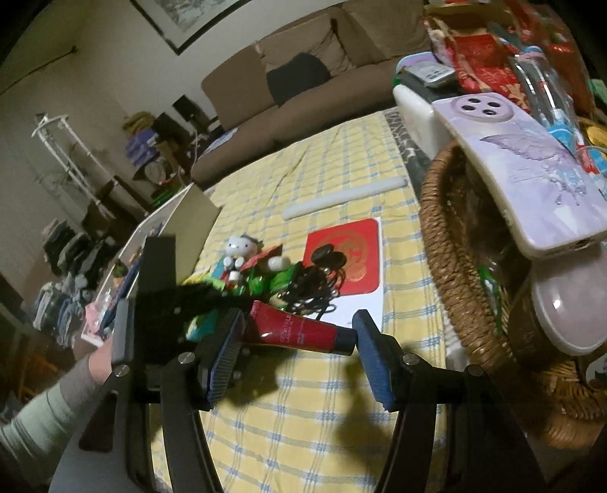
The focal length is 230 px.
estimated 3D distance, the wicker basket at (448, 273) to the yellow checked tablecloth at (315, 429) ... 162 millimeters
camera depth of the red cosmetic tube at (300, 331) ... 108 millimeters
3D dist the red cosmetic tube at (300, 331) to the white open box at (190, 228) ... 423 millimeters
greater camera distance (the yellow checked tablecloth at (315, 429), point (473, 160)) ... the yellow checked tablecloth at (315, 429)
the white open box at (190, 228) observed depth ... 454 millimeters
distance from camera to the wicker basket at (448, 273) ... 116 millimeters
